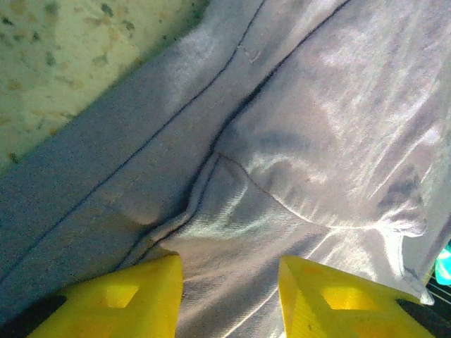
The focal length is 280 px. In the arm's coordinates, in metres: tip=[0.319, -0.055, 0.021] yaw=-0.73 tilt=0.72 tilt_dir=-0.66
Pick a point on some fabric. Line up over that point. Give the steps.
Fabric: at (287, 130)
Going straight down, the gripper lands at: (214, 256)
Gap right in the image ≈ 0.035 m
Gap up in the image ≈ 0.041 m
Image right, in the arm's axes = (cos(yaw), sin(yaw)) = (cos(-0.73), sin(-0.73)) = (0.745, -0.667)
Image up, in the arm's axes = (-sin(yaw), cos(yaw)) = (0.667, 0.745)
Move = gap right × image right + gap up × image up = 0.035 × (0.745, -0.667) + 0.041 × (0.667, 0.745) = (0.053, 0.007) m
Target = tip + move = (0.319, -0.055) + (0.053, 0.007) = (0.372, -0.048) m
Distance to move = √(0.053² + 0.007²) = 0.053 m
Lined up before the move (within 0.02 m)? 0.053 ≥ 0.02, so no
